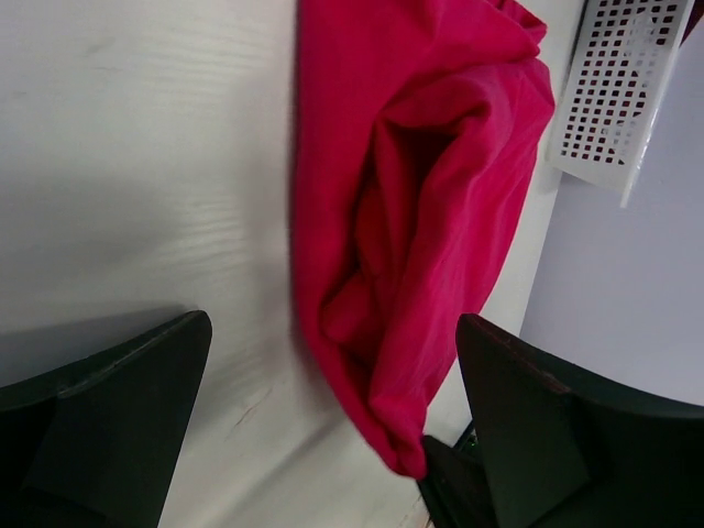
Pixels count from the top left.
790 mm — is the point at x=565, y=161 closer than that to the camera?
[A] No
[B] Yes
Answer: B
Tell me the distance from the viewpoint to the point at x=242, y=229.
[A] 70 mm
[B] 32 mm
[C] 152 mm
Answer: C
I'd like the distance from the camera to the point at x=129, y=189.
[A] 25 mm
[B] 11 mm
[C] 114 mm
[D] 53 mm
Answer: C
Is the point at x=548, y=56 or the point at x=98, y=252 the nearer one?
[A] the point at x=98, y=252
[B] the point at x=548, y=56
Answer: A
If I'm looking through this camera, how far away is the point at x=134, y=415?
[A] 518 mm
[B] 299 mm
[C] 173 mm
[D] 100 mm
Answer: D
